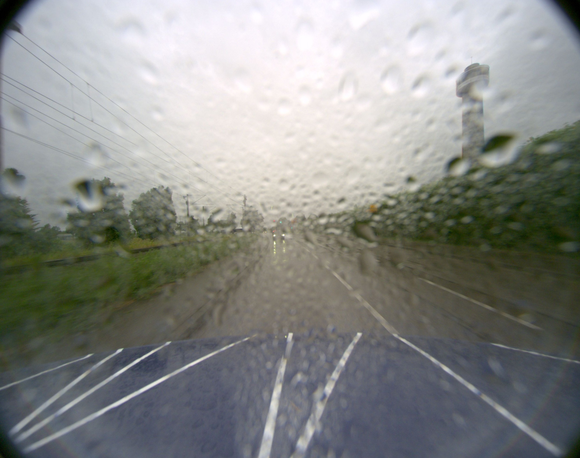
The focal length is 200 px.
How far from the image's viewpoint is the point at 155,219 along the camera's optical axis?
103 feet

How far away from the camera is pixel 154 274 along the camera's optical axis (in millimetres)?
4897

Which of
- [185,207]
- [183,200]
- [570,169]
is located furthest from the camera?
[185,207]

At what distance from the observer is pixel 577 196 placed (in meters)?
6.09

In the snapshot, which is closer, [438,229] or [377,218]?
[438,229]

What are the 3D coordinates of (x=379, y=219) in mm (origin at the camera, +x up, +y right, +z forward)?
(1200, 9158, 21073)

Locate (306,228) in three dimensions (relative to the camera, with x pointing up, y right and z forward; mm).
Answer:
(949, 4837, 62415)

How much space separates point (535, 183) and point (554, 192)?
71cm

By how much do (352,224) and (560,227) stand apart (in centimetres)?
2265

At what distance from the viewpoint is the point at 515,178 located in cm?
817

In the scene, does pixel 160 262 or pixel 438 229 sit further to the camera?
pixel 438 229

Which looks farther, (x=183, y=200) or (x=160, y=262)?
(x=183, y=200)

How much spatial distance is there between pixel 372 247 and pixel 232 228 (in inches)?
2753

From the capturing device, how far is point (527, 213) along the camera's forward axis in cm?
775

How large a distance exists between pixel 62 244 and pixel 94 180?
10.4m

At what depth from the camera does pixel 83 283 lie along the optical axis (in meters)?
3.93

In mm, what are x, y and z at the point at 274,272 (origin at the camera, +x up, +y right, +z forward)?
(-1599, -633, 7971)

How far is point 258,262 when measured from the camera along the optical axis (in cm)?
1010

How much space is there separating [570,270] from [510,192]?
3281 mm

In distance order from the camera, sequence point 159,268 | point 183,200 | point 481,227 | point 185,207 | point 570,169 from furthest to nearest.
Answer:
point 185,207 > point 183,200 > point 481,227 > point 570,169 > point 159,268

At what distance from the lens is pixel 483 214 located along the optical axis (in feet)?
31.7

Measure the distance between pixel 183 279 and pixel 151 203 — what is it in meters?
32.3

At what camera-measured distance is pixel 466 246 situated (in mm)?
10812
